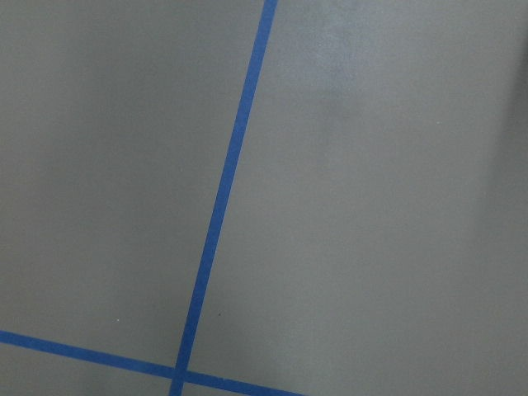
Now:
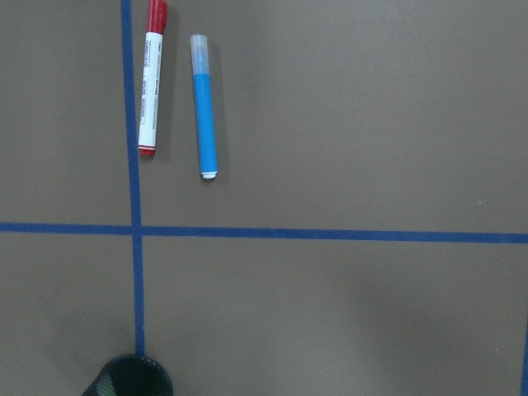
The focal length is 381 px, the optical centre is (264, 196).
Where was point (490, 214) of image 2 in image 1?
[127, 335]
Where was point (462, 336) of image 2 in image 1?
out of view
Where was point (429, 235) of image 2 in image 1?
[54, 345]
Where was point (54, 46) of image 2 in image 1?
out of view
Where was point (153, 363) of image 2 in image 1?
out of view
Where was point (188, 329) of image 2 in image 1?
out of view
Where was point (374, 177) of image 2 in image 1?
[1, 265]
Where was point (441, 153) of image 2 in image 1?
[83, 253]
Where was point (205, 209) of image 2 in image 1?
out of view
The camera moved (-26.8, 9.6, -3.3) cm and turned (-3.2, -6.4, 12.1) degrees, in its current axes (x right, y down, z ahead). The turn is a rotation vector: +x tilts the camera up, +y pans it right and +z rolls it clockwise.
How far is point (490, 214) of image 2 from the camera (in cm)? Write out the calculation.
In image 1: (127, 335)
Lens distortion: small
Without the rotation = (127, 335) rotated by (3.2, 6.4, -12.1) degrees = (203, 328)
Shift in x = 203 − 490 = -287 px
Pixels from centre = 203 − 264 = -61 px
Depth = (focal length × move right − pixels from centre × move ahead) ÷ shift = (381 × (-26.8) − (-61) × (-3.3)) ÷ (-287) = (-10210.8 − 201.3) ÷ (-287) = -10412.1 ÷ (-287) = 36.3 cm
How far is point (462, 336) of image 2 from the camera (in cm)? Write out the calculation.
In image 1: out of view, so can't triangulate
Estimated depth ≈ 37.6 cm
